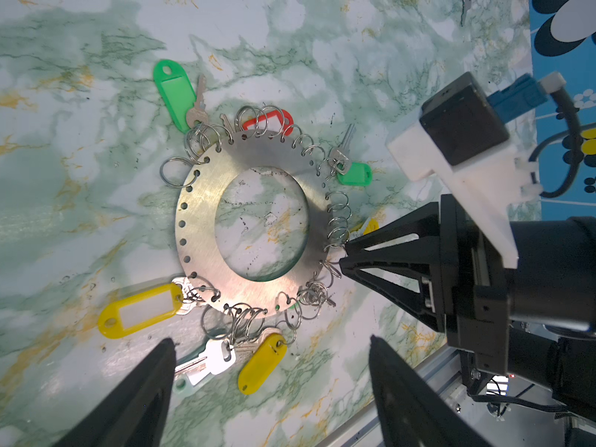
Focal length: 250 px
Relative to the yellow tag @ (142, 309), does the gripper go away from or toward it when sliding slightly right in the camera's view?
away from
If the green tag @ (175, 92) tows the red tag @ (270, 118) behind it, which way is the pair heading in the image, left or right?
left
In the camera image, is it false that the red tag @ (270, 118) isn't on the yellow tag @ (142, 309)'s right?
yes
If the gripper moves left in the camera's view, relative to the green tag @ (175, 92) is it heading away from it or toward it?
toward it
